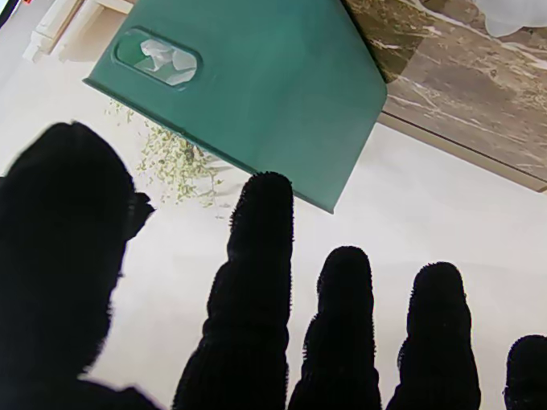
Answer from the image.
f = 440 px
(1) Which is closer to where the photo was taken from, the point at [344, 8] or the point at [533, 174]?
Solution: The point at [344, 8]
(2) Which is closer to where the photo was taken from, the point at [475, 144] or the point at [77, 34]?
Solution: The point at [475, 144]
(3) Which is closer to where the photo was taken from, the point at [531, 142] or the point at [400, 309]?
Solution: The point at [531, 142]
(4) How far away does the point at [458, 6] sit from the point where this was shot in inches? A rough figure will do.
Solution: About 10 inches
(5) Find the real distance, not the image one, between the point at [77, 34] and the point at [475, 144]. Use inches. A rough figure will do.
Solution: About 34 inches
